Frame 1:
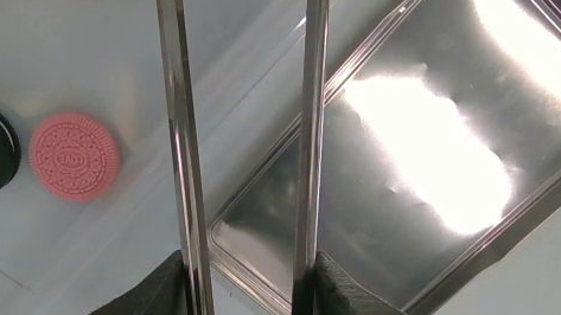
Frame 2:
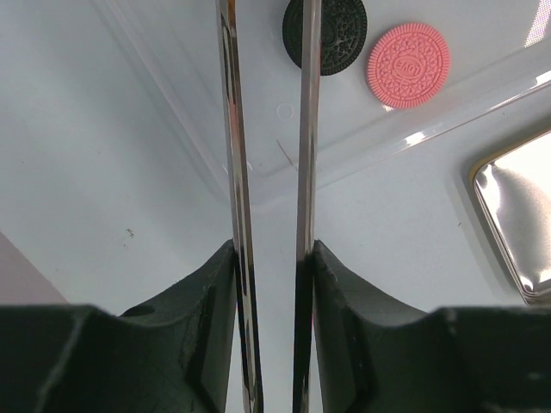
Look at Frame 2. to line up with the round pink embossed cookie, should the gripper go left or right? Right
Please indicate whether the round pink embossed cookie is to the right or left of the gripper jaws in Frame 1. Left
